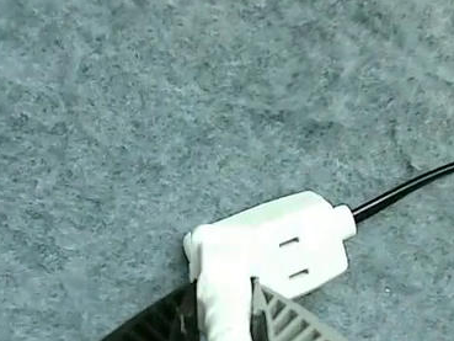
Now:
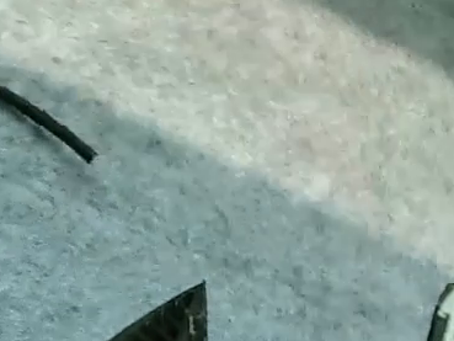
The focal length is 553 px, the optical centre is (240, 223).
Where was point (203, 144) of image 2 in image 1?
out of view
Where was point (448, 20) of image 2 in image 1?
out of view
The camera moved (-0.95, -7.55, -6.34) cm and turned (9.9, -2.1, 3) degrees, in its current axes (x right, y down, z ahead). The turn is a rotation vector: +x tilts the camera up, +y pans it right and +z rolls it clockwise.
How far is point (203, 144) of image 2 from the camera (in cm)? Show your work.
In image 1: out of view, so can't triangulate
Depth by eye ≈ 22.8 cm
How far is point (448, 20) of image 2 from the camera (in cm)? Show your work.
In image 1: out of view, so can't triangulate
Depth by eye ≈ 24.4 cm
